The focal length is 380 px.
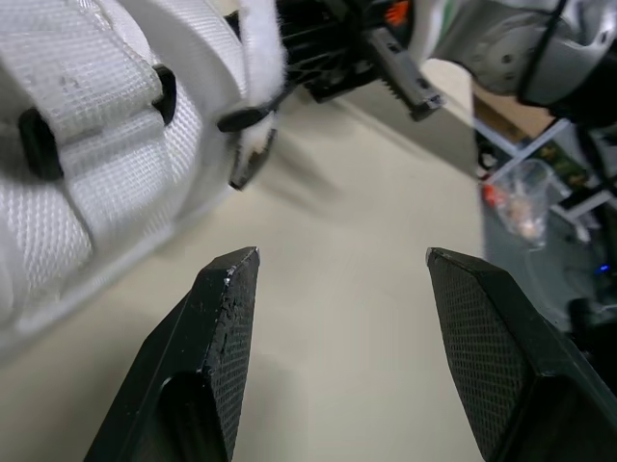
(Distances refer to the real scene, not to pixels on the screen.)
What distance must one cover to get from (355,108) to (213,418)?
22.3 centimetres

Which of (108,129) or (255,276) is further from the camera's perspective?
(255,276)

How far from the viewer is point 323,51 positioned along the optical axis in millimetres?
162

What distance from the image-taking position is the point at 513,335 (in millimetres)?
62

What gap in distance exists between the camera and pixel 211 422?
0.207 feet

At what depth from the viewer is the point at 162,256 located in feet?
0.434

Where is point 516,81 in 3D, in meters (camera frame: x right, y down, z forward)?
(0.125, -0.092, 0.226)

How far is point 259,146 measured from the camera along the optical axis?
128 millimetres

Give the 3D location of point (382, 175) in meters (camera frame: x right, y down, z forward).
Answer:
(0.044, -0.034, 0.225)

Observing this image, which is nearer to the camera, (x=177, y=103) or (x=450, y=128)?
(x=177, y=103)

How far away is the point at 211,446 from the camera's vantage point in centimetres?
6.6

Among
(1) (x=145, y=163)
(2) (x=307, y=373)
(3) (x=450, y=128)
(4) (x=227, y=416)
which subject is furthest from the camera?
(3) (x=450, y=128)

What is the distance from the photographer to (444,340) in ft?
0.307

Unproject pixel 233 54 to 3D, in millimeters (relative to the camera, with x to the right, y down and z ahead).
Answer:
(-22, -52, 110)

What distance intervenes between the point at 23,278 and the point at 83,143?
0.100 feet

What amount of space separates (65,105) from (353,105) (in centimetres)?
20.5

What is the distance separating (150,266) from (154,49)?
2.66 inches

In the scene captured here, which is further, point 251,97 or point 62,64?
point 251,97

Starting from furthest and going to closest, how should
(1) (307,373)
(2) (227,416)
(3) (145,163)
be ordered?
1. (1) (307,373)
2. (3) (145,163)
3. (2) (227,416)

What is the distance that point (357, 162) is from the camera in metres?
0.220

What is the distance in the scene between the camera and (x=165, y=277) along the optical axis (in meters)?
0.129

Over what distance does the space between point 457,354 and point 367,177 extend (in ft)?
0.477

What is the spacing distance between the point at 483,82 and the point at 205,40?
0.196 m
